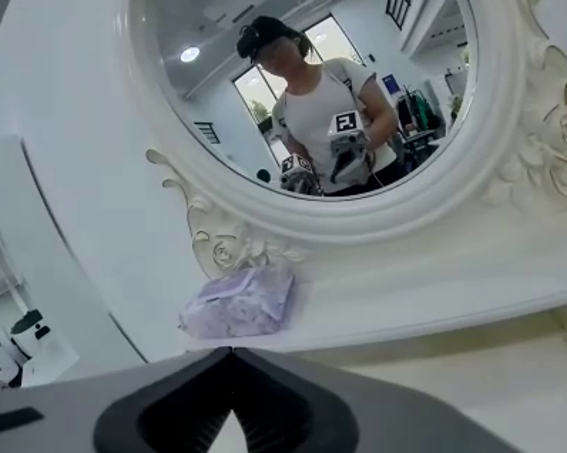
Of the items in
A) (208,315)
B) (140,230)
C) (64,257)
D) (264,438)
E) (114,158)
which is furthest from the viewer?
(64,257)

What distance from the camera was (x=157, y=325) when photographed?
0.63 meters

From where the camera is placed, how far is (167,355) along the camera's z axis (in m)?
0.71

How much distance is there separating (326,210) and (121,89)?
16.69 inches

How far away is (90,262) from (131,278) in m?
0.32

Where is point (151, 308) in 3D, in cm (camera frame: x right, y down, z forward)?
(-43.2, 27.5, 59.6)

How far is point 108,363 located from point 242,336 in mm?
982

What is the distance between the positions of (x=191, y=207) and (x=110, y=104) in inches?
11.76

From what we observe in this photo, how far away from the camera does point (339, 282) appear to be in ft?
1.03

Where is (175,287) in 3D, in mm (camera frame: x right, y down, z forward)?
(-279, 160, 501)

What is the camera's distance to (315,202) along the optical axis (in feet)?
0.96

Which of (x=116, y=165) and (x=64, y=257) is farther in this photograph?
(x=64, y=257)

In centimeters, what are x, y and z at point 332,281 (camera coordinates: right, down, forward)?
(7.5, 8.1, 32.0)

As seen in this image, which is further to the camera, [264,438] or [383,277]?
[383,277]

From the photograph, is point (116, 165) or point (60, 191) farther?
point (60, 191)

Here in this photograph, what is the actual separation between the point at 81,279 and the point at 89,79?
0.87 metres

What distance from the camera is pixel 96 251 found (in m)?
0.60

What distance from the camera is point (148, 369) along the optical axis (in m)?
0.07

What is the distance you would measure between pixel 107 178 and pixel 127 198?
8.6 centimetres

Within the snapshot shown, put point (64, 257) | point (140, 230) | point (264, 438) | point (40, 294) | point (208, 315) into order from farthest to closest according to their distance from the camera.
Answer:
point (64, 257) → point (40, 294) → point (140, 230) → point (208, 315) → point (264, 438)

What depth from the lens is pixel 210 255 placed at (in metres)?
0.37

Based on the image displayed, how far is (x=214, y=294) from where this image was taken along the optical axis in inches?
10.91

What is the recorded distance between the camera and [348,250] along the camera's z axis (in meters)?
0.29
